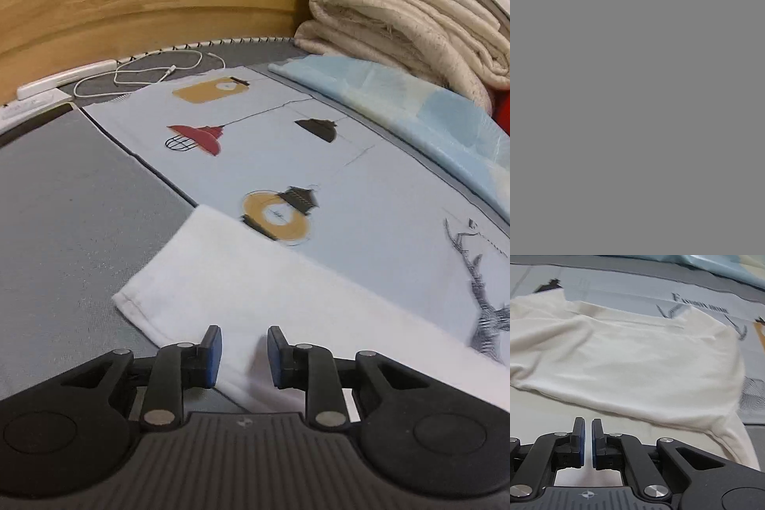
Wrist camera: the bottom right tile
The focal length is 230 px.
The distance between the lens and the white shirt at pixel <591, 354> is 0.309 meters.
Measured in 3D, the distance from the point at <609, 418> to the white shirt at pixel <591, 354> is 0.097 meters.
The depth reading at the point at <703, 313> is 0.411 meters.
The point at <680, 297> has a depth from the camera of 0.432 meters.
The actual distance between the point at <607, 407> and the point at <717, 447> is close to 0.144 meters.
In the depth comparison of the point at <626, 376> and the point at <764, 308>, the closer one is the point at <626, 376>.
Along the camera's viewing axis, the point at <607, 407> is 0.264 meters out.
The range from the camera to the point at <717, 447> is 0.267 meters.
